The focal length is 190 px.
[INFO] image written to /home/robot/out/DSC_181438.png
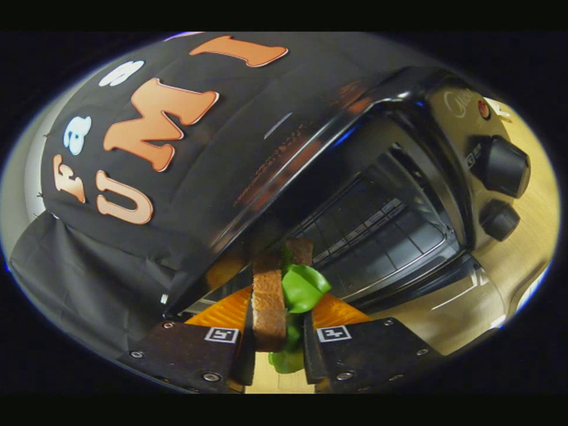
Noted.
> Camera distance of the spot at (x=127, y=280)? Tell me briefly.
83.5 cm.
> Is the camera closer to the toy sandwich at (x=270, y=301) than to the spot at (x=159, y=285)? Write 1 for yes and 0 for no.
1
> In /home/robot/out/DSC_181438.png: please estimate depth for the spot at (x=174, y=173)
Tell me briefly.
58.2 cm.
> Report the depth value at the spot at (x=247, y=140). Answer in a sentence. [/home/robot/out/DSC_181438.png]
It's roughly 54.1 cm from the lens.
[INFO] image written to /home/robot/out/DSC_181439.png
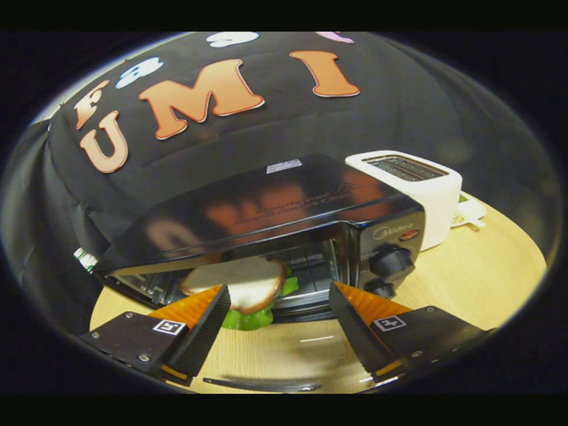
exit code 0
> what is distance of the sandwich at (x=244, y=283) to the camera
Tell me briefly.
Around 18.7 cm.
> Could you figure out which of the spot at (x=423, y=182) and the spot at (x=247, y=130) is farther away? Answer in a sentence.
The spot at (x=247, y=130) is farther.
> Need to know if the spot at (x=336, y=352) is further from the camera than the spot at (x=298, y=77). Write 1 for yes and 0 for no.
0
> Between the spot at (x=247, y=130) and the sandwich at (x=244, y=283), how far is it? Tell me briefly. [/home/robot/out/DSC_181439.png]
Approximately 52.5 cm.
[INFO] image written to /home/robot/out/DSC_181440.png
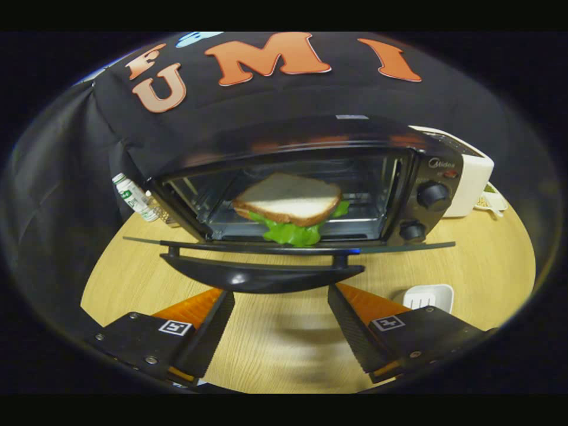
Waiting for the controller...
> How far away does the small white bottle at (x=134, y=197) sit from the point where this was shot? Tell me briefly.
About 44.2 cm from the camera.
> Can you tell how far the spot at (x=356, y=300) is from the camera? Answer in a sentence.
I'd say 10.7 cm.
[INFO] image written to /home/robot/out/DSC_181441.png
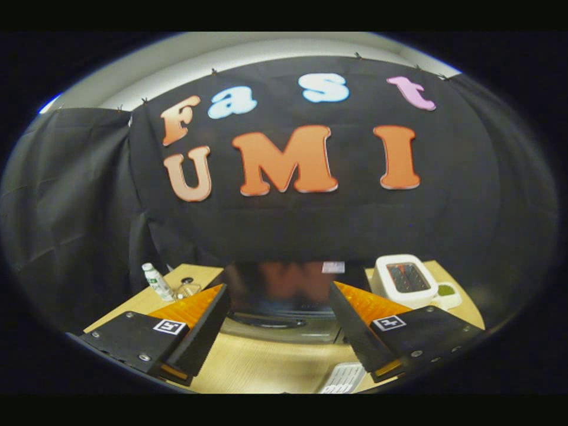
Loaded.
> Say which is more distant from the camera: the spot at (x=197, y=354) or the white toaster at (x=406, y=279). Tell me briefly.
Probably the white toaster at (x=406, y=279).
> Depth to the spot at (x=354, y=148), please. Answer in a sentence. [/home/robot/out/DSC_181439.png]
It's 60.5 cm away.
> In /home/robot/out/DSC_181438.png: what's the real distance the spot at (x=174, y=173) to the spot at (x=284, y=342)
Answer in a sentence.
The distance is about 67.2 cm.
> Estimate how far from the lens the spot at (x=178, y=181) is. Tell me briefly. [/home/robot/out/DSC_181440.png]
Estimated at 23.6 cm.
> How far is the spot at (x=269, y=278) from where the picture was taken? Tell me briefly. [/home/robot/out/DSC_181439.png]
Maybe 18.4 cm.
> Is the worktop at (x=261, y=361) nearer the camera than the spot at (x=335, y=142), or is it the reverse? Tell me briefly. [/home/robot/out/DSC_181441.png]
The worktop at (x=261, y=361), I think.
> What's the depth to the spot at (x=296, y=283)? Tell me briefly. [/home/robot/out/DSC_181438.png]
About 9.9 cm.
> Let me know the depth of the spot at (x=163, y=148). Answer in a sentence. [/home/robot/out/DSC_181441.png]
I'd say 83.6 cm.
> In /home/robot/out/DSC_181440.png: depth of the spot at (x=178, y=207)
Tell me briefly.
Depth: 24.8 cm.
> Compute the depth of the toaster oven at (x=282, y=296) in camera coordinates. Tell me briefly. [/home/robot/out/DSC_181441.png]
Roughly 35.1 cm from the viewpoint.
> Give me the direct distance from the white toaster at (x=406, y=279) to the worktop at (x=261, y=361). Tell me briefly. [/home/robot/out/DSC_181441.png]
Close to 40.0 cm.
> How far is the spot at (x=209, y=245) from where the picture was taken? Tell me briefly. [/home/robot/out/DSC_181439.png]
Approximately 12.8 cm.
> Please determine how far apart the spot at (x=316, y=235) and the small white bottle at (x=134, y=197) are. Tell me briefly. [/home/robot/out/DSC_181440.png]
Roughly 53.0 cm in a straight line.
